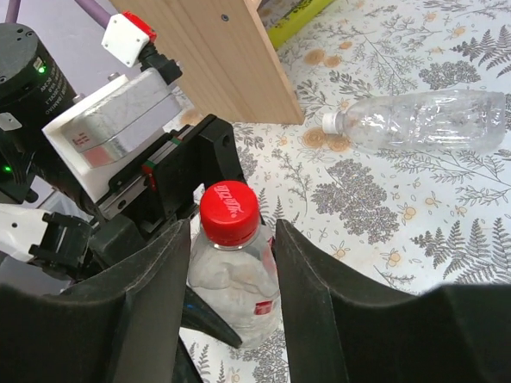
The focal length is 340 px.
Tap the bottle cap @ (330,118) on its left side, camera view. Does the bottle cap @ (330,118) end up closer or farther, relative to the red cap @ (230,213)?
farther
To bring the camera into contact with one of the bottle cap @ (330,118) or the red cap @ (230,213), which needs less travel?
the red cap
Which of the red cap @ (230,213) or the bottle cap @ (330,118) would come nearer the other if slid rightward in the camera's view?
the red cap
